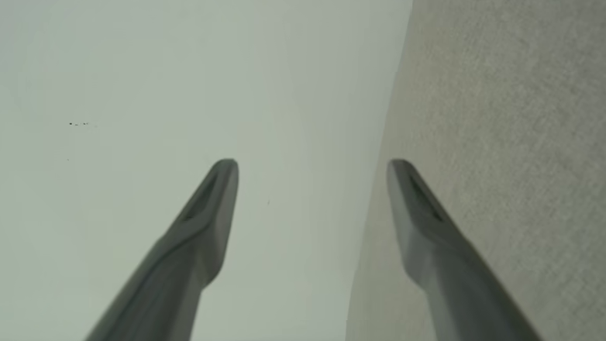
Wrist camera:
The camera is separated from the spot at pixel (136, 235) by 0.886 m.
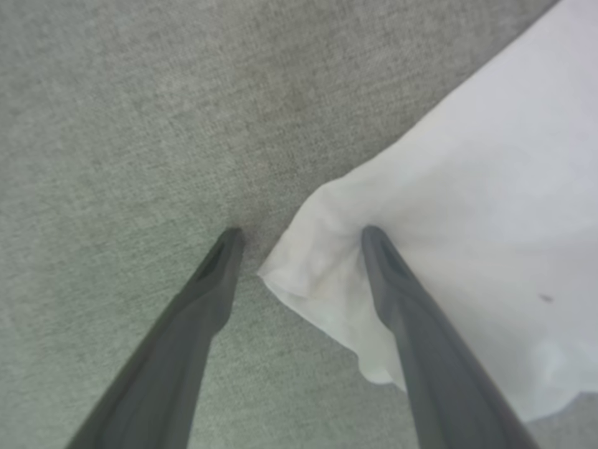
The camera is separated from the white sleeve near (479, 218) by 0.091 m.
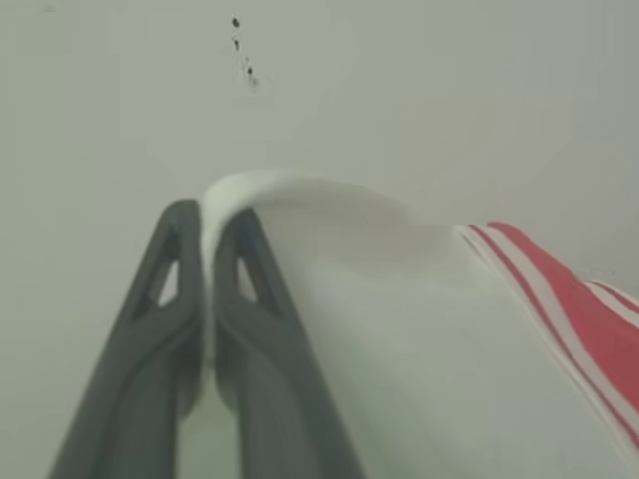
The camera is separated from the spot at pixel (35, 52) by 0.308 m.
